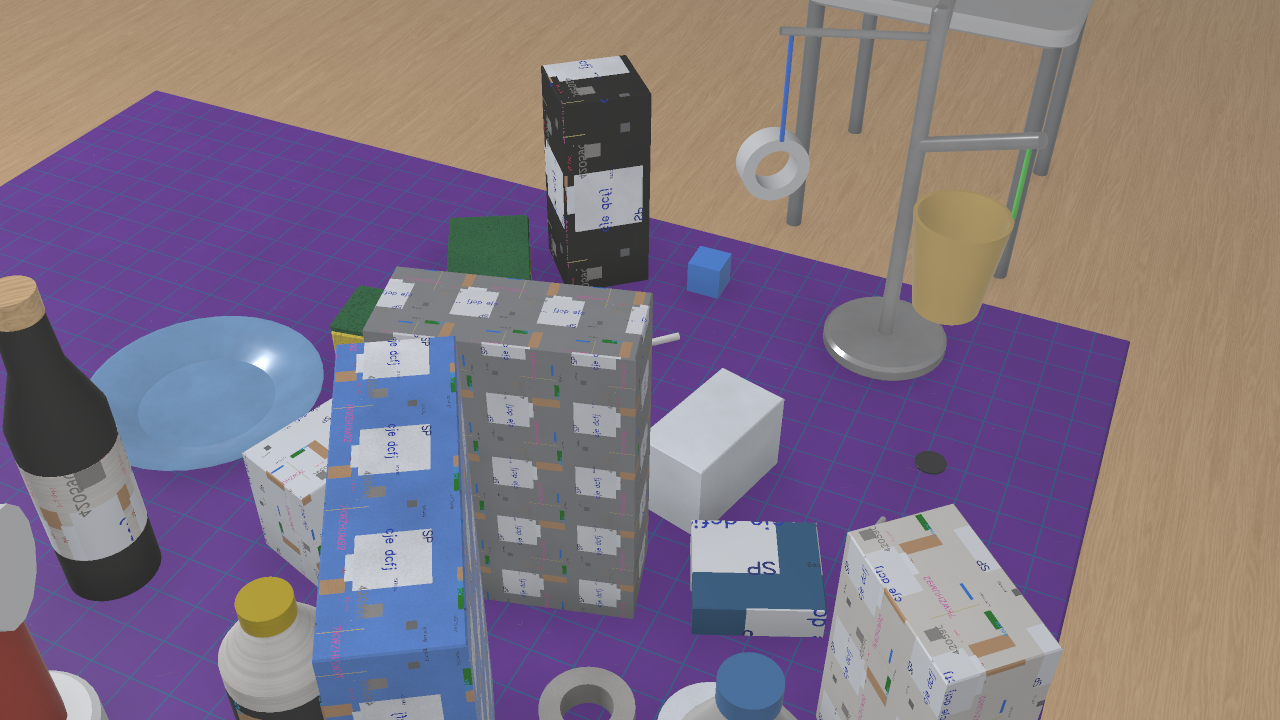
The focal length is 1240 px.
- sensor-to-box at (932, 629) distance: 60 centimeters.
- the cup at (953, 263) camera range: 86 centimeters.
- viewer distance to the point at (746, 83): 272 centimeters.
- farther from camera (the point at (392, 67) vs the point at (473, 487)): The point at (392, 67).
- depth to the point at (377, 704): 47 centimeters.
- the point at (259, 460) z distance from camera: 79 centimeters.
